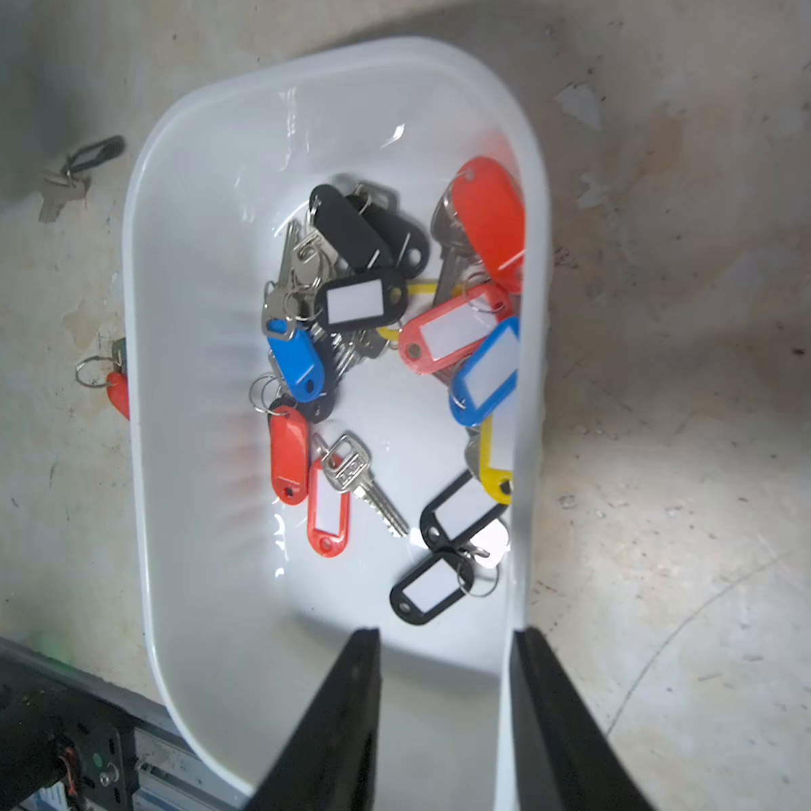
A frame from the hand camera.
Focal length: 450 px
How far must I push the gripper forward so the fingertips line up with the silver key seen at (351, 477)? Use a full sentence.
Only counting the approach direction, the silver key seen at (351, 477) is forward of the fingertip plane by 11.3cm.

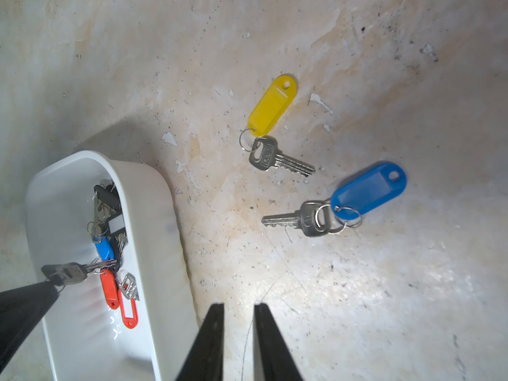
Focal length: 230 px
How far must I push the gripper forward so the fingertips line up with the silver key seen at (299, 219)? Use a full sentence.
Only counting the approach direction, the silver key seen at (299, 219) is forward of the fingertip plane by 8.2cm.

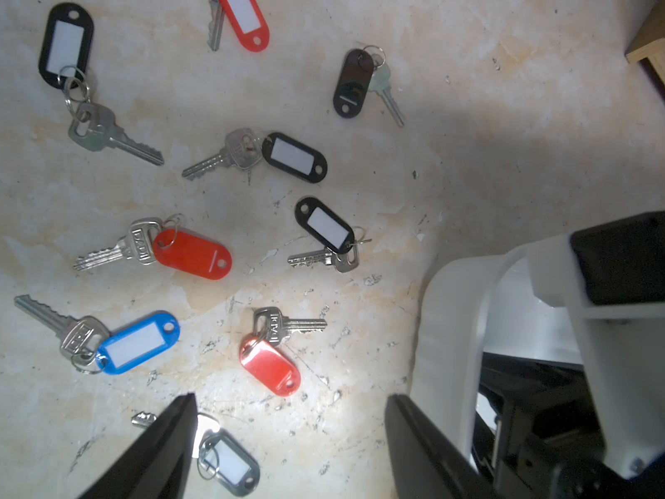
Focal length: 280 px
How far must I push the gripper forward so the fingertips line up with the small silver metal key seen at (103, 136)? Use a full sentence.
Only counting the approach direction, the small silver metal key seen at (103, 136) is forward of the fingertip plane by 11.6cm.

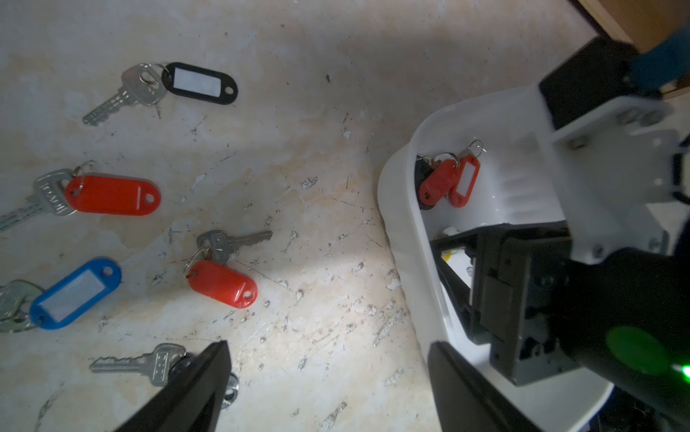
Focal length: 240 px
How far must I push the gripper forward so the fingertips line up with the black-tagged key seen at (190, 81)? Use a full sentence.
Only counting the approach direction, the black-tagged key seen at (190, 81) is forward of the fingertip plane by 13.2cm.

